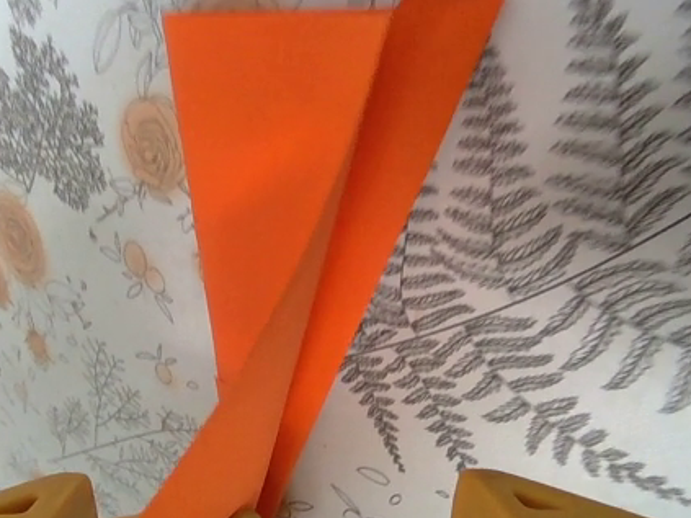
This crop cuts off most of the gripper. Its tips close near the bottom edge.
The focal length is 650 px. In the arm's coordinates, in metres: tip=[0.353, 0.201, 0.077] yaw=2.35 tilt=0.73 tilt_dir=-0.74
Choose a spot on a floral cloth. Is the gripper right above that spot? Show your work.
Floral cloth: pixel (572, 329)
Spot straight below the gripper: (473, 328)
Gap right in the image ≈ 0.018 m
Gap up in the image ≈ 0.007 m
Image right, in the arm's axes = (cos(yaw), sin(yaw)) = (cos(2.35), sin(2.35)) = (-0.703, 0.711)
Image up, in the arm's axes = (-sin(yaw), cos(yaw)) = (-0.711, -0.703)
Move = gap right · image right + gap up · image up = 0.018 · (-0.703, 0.711) + 0.007 · (-0.711, -0.703) = (-0.018, 0.008) m
Target = tip + move = (0.353, 0.201) + (-0.018, 0.008) = (0.335, 0.209) m
Distance to move = √((-0.018)² + 0.008²) = 0.01970 m
Lined up (within 0.02 m)? 0.01970 < 0.02, so yes
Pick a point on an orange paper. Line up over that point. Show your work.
Orange paper: pixel (314, 115)
Spot straight below the gripper: (473, 328)
Gap right in the image ≈ -0.036 m
Gap up in the image ≈ 0.041 m
Image right, in the arm's axes = (cos(yaw), sin(yaw)) = (cos(2.35), sin(2.35)) = (-0.703, 0.711)
Image up, in the arm's axes = (-sin(yaw), cos(yaw)) = (-0.711, -0.703)
Move = gap right · image right + gap up · image up = -0.036 · (-0.703, 0.711) + 0.041 · (-0.711, -0.703) = (-0.004, -0.054) m
Target = tip + move = (0.353, 0.201) + (-0.004, -0.054) = (0.349, 0.147) m
Distance to move = √((-0.004)² + (-0.054)²) = 0.054 m
Lined up to begin with (within 0.02 m)? 0.054 ≥ 0.02, so no
